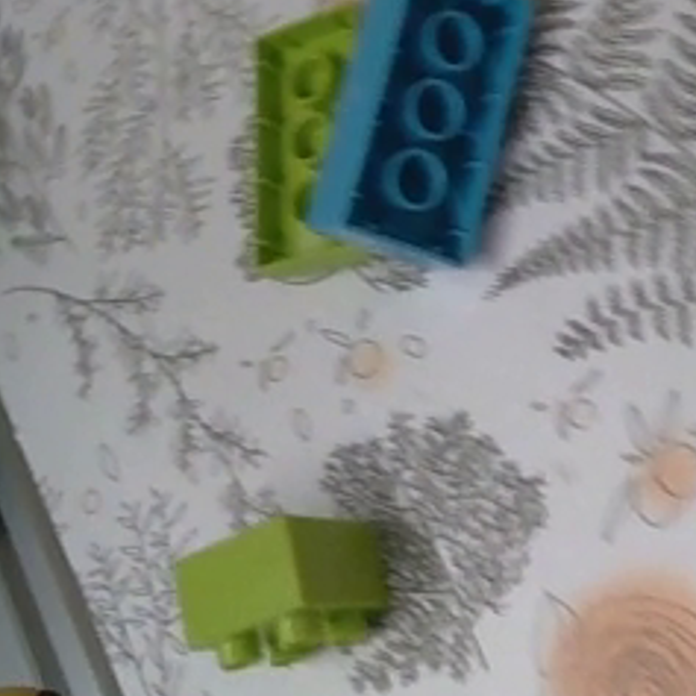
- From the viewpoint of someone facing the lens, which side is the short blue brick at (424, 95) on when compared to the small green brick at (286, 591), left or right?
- Left
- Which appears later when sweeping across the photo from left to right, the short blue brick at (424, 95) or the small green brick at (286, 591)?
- The short blue brick
